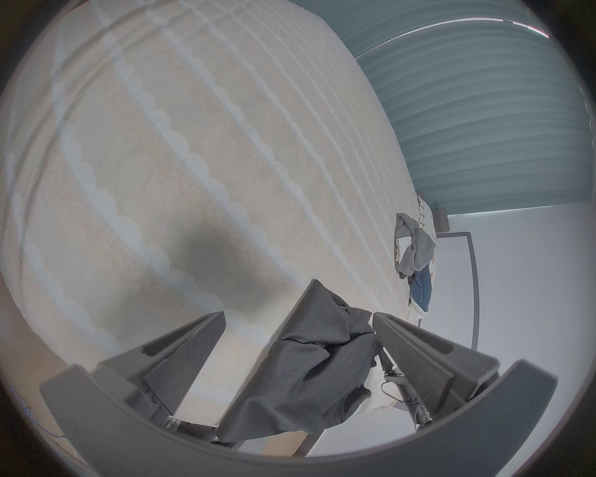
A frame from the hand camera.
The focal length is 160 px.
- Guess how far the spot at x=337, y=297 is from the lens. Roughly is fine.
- about 23 centimetres
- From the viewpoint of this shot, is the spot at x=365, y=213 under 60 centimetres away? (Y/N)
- Y
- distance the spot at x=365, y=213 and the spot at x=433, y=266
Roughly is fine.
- about 95 centimetres
